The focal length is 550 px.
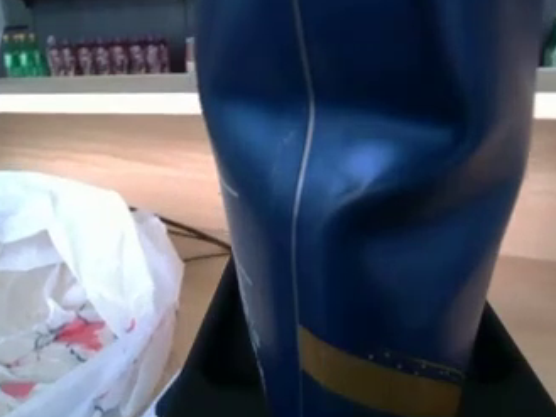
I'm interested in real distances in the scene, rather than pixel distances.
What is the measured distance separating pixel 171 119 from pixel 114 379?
13.50 inches

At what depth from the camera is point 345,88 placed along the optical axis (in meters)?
0.049

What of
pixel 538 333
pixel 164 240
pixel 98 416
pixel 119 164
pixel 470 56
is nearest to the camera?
pixel 470 56

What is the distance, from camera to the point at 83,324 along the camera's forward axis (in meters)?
0.475

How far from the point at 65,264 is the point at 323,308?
1.661 ft

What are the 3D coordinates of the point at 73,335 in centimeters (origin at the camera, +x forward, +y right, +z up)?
(46.6, -17.2, -10.7)

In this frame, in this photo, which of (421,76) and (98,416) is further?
(98,416)

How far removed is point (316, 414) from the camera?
6.4 centimetres

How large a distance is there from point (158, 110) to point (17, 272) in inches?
7.96

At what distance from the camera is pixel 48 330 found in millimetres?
475

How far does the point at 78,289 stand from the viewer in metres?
0.508

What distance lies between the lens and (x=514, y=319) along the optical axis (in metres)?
0.428

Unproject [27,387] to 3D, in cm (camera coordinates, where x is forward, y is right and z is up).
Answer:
(40.2, -18.2, -13.1)

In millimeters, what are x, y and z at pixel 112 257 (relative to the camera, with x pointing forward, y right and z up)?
(474, -140, -43)

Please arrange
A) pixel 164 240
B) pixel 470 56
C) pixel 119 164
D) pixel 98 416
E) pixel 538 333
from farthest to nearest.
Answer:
pixel 119 164, pixel 164 240, pixel 538 333, pixel 98 416, pixel 470 56

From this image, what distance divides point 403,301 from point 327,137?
1.9cm

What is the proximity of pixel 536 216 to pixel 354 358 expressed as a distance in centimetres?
49.9

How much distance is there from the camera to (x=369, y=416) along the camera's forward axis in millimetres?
63

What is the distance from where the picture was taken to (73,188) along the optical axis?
1.589 ft

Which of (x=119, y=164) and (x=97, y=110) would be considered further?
(x=119, y=164)

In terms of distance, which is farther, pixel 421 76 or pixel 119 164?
pixel 119 164

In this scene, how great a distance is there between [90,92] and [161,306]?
0.794 feet

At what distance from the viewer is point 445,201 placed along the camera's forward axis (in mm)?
52
